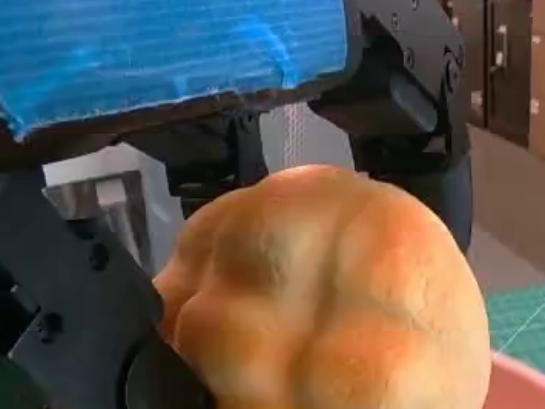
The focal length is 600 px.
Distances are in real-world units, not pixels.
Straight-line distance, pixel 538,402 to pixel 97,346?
approximately 17.7cm
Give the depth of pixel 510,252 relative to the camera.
approximately 188.6cm
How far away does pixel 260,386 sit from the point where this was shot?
approximately 9.9cm
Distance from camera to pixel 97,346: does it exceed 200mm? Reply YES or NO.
NO
